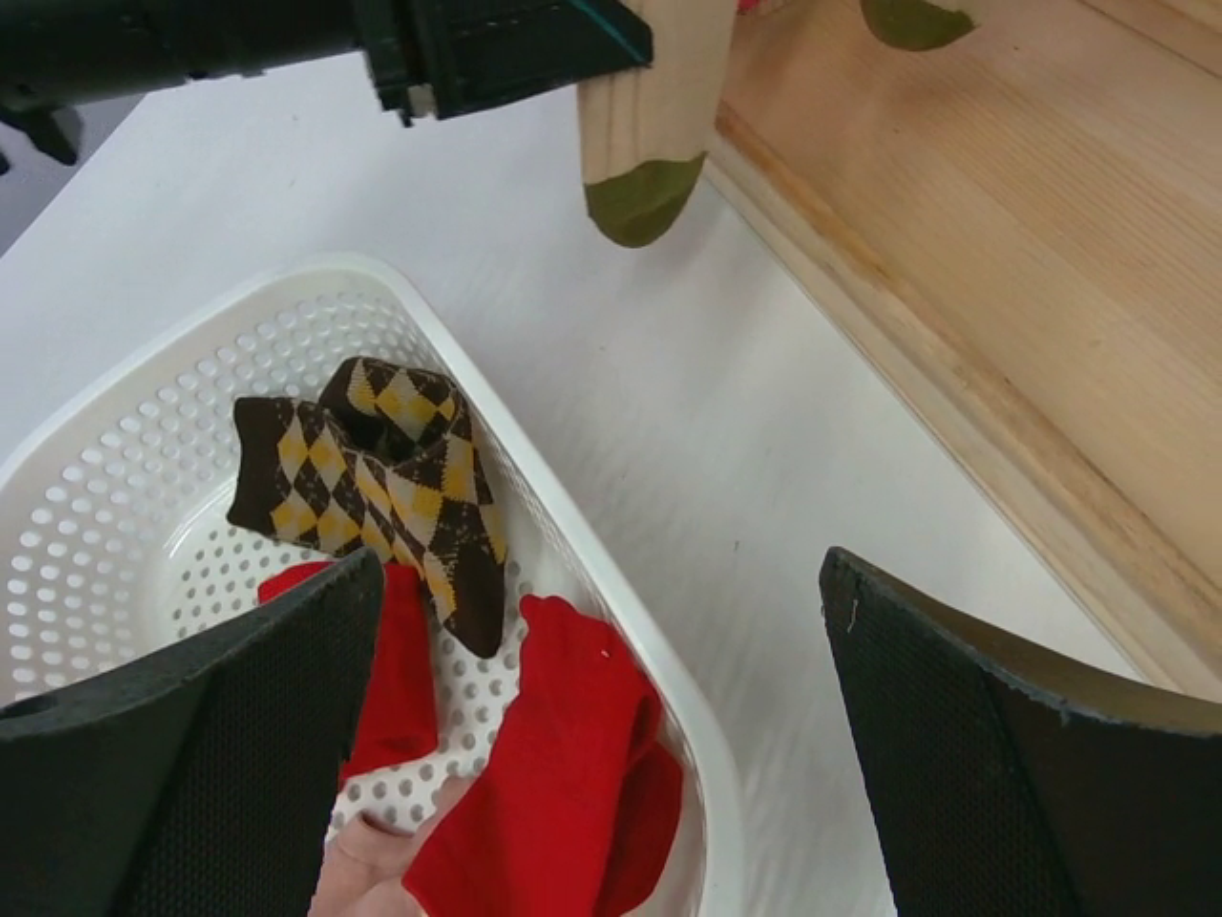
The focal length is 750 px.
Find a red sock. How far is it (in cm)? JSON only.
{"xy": [562, 831], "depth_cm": 23.4}
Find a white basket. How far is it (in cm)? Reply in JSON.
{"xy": [125, 558], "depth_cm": 38.6}
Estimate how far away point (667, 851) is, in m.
0.264
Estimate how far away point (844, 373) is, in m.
0.347
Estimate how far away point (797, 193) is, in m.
0.335
